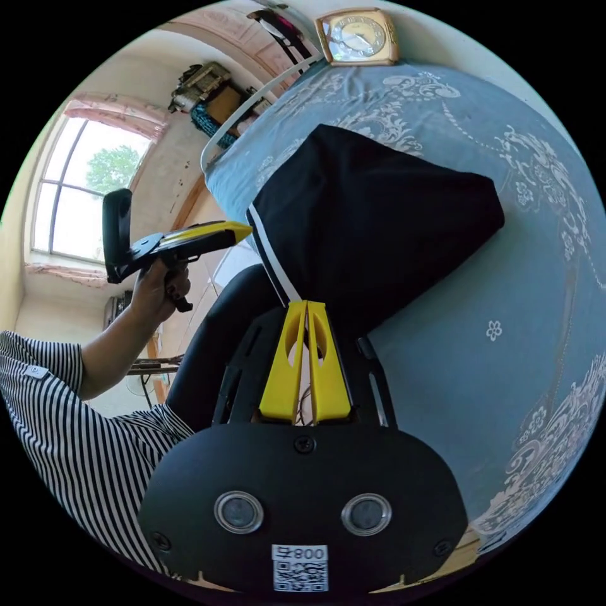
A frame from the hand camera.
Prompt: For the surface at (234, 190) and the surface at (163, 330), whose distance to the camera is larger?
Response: the surface at (163, 330)

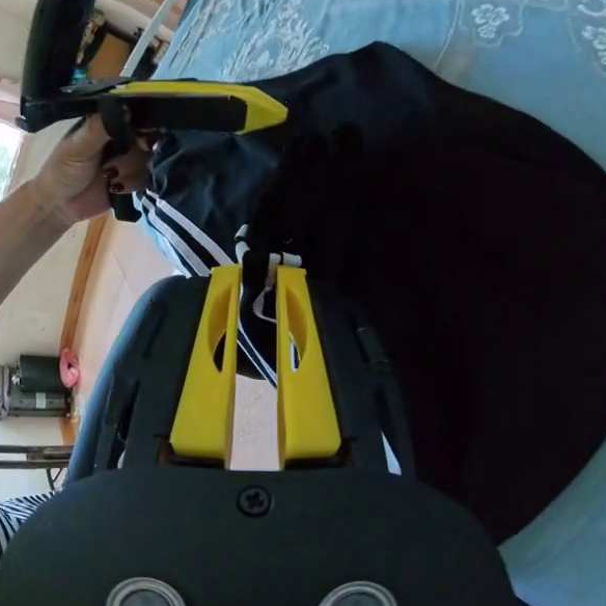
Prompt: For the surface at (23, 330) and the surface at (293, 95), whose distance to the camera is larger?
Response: the surface at (23, 330)

